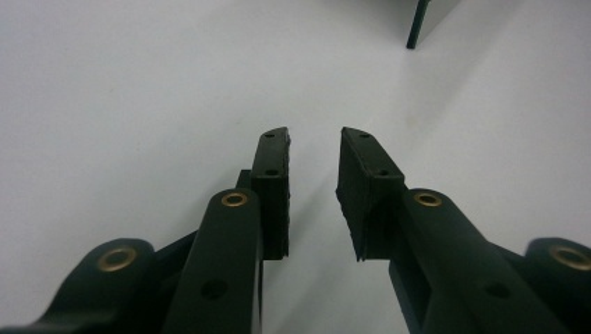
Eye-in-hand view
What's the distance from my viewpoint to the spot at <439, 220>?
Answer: 6.7 cm
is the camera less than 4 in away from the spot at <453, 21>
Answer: no
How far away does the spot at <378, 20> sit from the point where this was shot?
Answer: 19.9 cm
